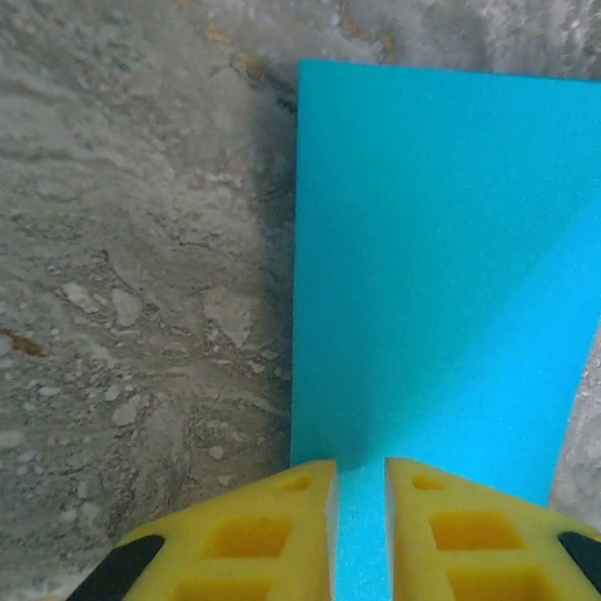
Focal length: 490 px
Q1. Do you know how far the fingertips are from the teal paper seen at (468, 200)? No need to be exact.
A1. 0.06 m

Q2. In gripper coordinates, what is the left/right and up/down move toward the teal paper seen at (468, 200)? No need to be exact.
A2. right 0.02 m / up 0.05 m

